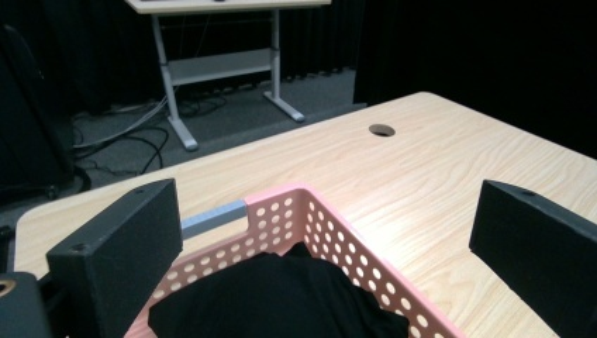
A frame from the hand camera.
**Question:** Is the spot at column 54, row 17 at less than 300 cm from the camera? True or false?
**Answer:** True.

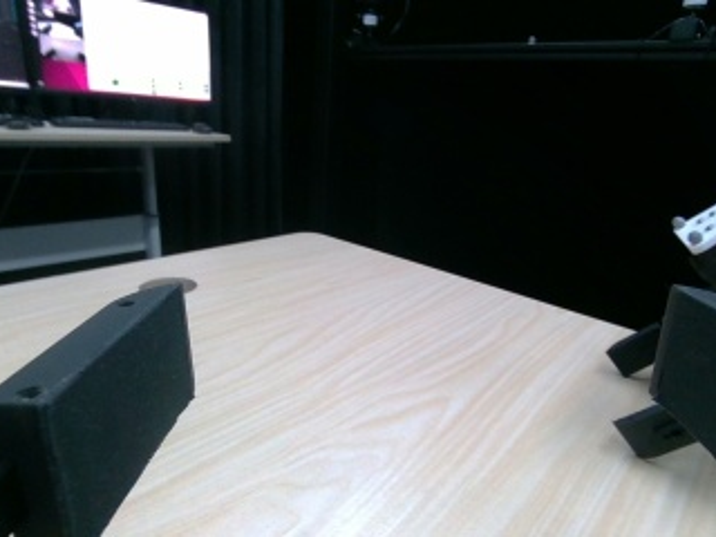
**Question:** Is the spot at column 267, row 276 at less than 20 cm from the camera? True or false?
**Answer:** False.

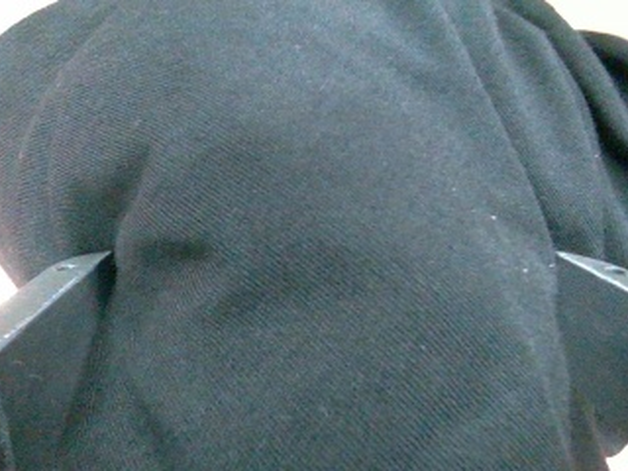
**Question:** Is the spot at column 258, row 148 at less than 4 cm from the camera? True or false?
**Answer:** False.

